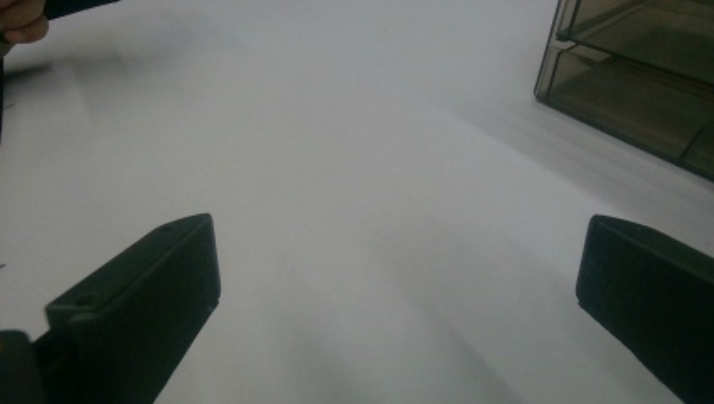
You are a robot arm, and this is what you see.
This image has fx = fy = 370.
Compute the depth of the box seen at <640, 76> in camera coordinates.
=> Approx. 16.6cm
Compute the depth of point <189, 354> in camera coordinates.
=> Approx. 13.3cm
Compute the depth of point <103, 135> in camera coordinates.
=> Approx. 24.6cm
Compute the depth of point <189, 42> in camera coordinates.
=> Approx. 34.4cm
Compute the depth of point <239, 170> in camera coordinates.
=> Approx. 20.3cm
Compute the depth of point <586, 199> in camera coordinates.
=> Approx. 16.2cm
